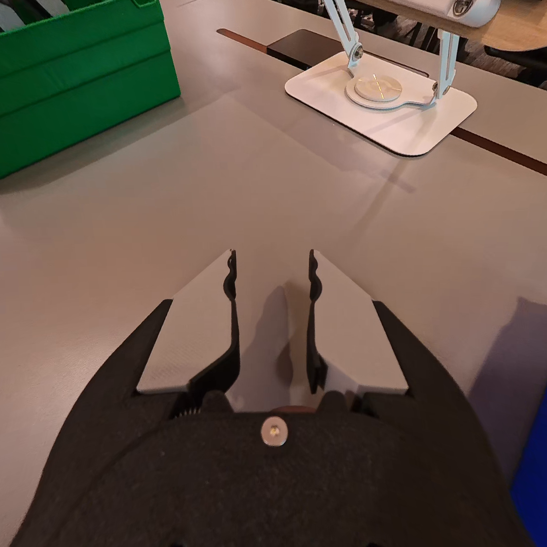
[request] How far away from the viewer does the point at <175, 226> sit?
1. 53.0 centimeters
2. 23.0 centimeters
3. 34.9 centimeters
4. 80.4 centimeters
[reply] 2.
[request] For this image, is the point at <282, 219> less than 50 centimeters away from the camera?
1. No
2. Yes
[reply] 2.
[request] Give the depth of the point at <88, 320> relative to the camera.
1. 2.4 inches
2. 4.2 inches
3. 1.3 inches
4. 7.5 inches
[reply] 4.
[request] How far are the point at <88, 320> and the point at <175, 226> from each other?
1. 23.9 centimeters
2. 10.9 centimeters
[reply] 2.
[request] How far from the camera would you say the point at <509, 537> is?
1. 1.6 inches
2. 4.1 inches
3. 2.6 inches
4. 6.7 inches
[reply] 1.
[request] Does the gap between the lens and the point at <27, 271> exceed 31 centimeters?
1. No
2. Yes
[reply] 1.
